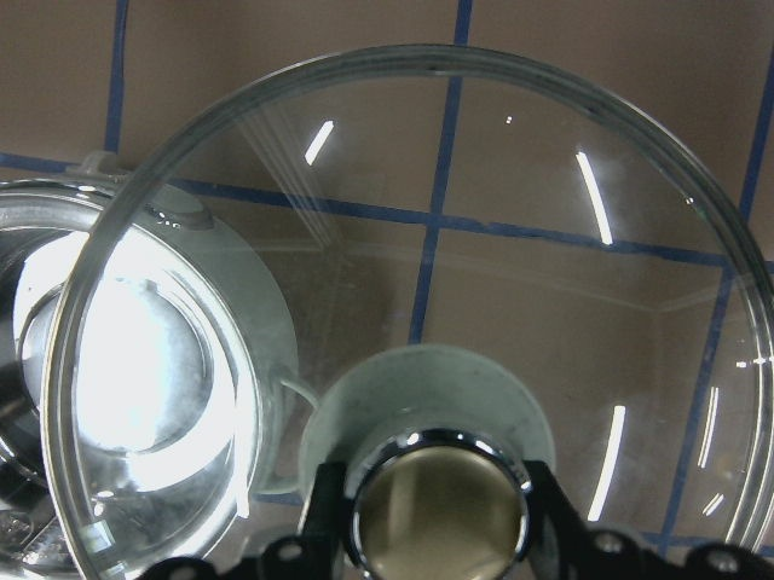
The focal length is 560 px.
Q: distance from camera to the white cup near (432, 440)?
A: 13.1 cm
